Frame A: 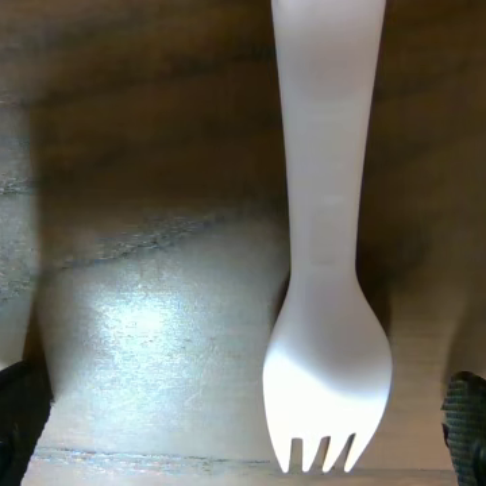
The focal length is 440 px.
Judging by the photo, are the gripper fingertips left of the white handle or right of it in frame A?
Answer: left
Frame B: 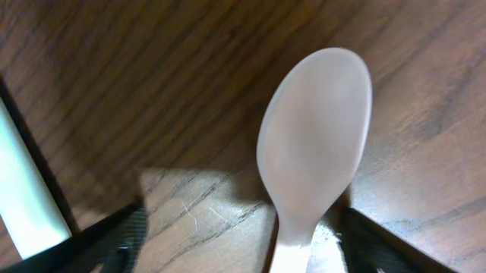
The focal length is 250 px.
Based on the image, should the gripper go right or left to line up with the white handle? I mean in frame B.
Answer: left
